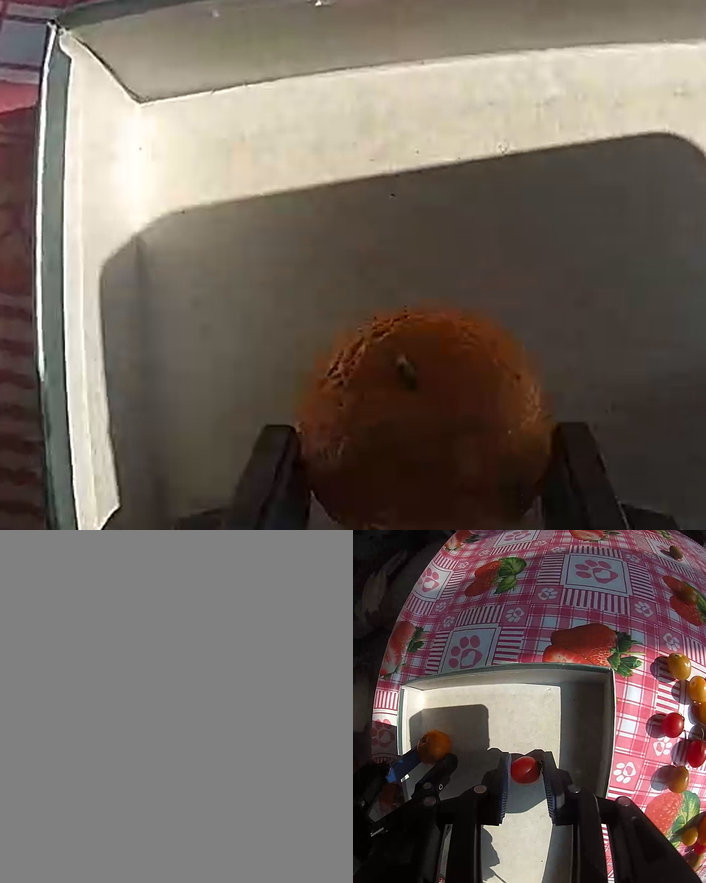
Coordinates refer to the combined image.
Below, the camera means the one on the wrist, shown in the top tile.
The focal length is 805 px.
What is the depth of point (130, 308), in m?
0.139
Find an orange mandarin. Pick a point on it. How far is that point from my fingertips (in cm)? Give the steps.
Where the fingertips would meet: at (423, 449), depth ≈ 13.1 cm
Orange mandarin: at (420, 431), depth ≈ 10.5 cm
Ahead = object depth − fingertip depth = 10.5 − 13.1 = -2.6 cm
Right of the fingertips ≈ 0.0 cm
Down from the fingertips ≈ -0.9 cm
Distance = √(ahead² + right² + down²) = √((-2.6)² + 0.0² + (-0.9)²) = 2.8 cm
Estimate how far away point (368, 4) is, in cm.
12.7
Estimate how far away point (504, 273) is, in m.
0.140
